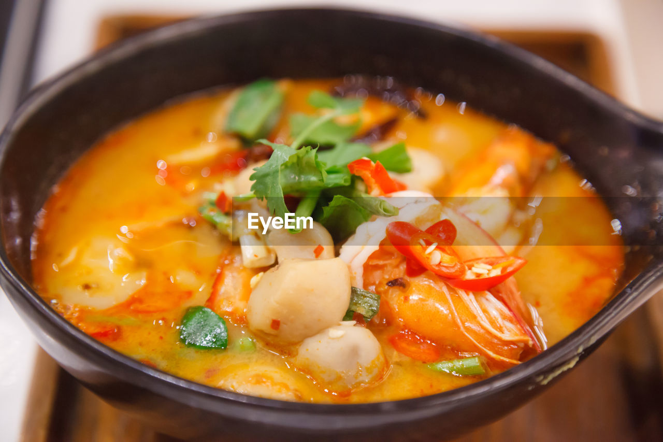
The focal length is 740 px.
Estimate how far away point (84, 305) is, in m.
0.196
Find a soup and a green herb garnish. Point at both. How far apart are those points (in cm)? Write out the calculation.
Soup: pixel (327, 240), depth ≈ 19.0 cm
Green herb garnish: pixel (317, 172), depth ≈ 18.7 cm
Gap across the image ≈ 1.8 cm
Depth gap = 19.0 - 18.7 = 0.3 cm
Distance = √(gap across the image² + depth gap²) = √(1.8² + 0.3²) = 1.8 cm
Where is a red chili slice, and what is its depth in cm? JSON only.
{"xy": [490, 281], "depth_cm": 18.4}
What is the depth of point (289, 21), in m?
0.254
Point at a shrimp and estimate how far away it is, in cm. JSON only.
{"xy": [455, 312], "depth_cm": 18.4}
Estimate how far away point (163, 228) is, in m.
0.216
